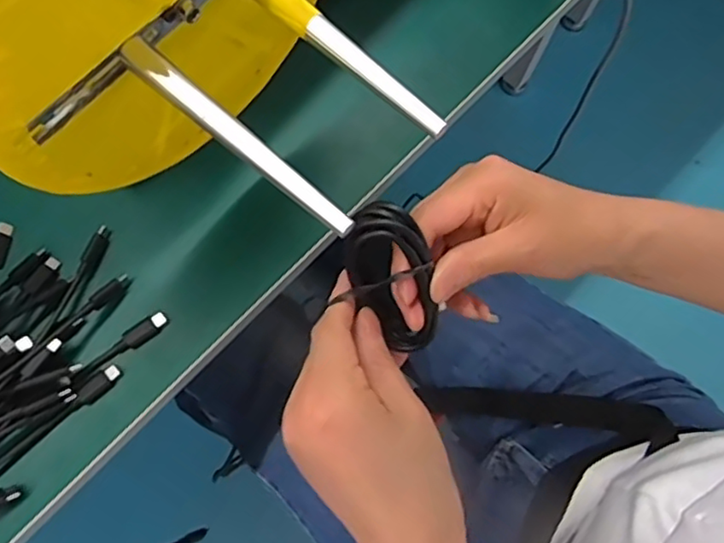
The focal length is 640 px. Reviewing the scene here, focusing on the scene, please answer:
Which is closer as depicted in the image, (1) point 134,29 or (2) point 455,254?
(1) point 134,29

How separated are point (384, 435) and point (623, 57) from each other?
1.262 metres

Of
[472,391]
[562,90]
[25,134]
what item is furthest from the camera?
[562,90]

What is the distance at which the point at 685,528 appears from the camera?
1.011 feet

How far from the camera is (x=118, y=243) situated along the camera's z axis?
1.345ft

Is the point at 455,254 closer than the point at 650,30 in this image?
Yes

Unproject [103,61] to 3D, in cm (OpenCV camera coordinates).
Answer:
(-10.5, -8.5, 25.8)

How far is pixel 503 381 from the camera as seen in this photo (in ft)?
1.822

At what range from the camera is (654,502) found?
350mm

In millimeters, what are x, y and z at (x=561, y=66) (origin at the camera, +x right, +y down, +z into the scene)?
(398, -410, 1273)

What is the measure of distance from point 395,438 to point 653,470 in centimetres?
20.1

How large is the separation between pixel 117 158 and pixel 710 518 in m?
0.333

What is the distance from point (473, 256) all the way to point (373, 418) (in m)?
0.090

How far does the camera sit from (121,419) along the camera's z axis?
1.269 feet

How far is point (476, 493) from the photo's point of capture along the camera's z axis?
514mm

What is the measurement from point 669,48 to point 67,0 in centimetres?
135.5

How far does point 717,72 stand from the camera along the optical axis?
131.7 cm

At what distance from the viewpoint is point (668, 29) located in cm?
129.9

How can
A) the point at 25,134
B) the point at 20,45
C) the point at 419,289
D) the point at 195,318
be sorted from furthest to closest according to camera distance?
the point at 195,318, the point at 419,289, the point at 25,134, the point at 20,45

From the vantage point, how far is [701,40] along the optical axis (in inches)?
51.30

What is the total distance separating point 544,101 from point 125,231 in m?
1.029

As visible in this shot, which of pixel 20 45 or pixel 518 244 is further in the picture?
pixel 518 244

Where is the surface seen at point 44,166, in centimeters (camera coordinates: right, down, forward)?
(-13.5, -4.5, 27.0)
